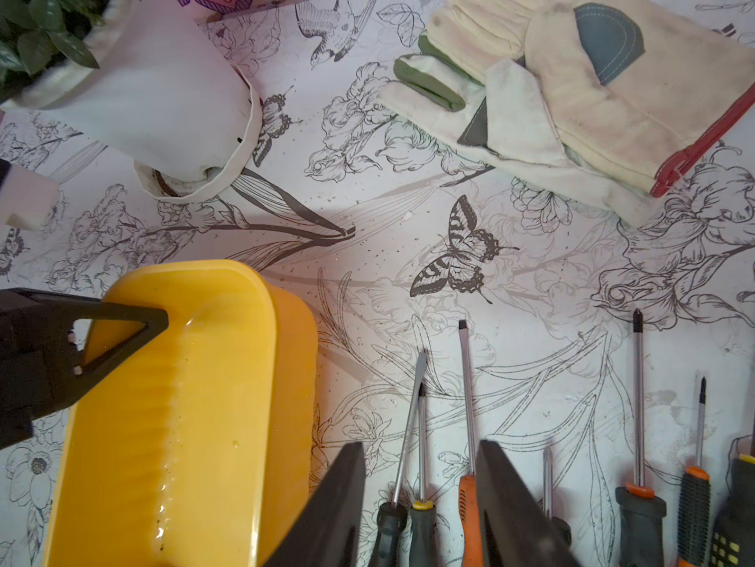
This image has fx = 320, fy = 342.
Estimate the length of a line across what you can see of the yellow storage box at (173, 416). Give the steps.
Real span ≈ 17.1 cm
Edges: (72, 411), (311, 425)
Apparent span = √((311 - 72)² + (425 - 411)²) = 239 px
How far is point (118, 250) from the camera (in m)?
0.376
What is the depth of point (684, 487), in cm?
18.9
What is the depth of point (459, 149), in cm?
28.0
